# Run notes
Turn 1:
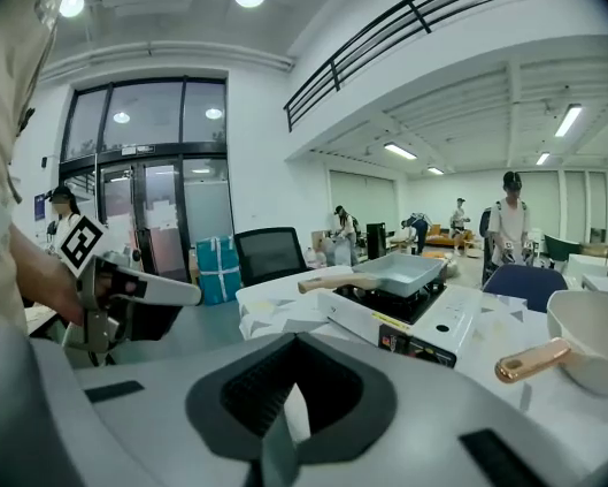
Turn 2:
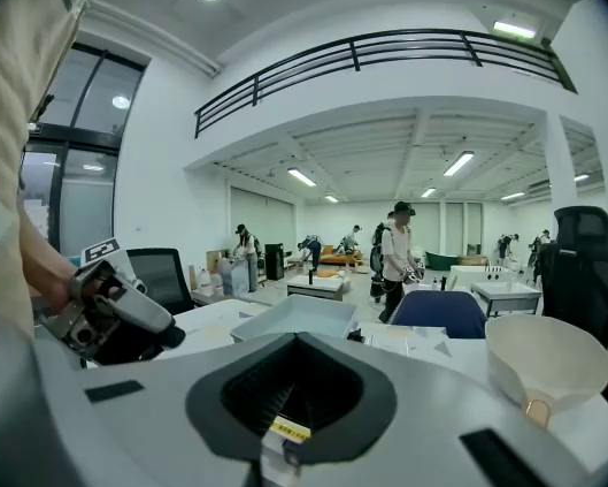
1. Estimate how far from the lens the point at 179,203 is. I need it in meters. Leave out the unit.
2.71
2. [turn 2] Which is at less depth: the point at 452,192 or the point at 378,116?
point at 378,116
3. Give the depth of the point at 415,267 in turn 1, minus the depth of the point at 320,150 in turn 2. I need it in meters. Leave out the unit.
-2.52
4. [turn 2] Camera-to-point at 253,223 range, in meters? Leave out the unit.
4.56
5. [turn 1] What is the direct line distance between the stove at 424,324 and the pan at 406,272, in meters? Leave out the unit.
0.23
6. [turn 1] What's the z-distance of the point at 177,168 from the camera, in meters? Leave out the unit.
2.63
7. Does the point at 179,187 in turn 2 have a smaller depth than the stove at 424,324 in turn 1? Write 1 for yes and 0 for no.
0
